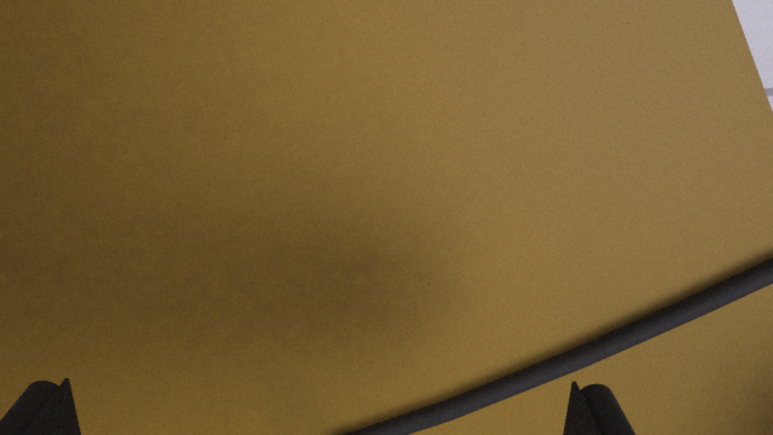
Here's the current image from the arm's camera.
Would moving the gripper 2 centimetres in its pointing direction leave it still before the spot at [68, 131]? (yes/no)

Yes

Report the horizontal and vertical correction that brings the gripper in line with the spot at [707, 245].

Right: 7.5 centimetres, then up: 1.1 centimetres

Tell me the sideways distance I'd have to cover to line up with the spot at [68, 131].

Left: 4.9 centimetres

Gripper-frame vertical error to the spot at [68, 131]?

Up: 3.5 centimetres

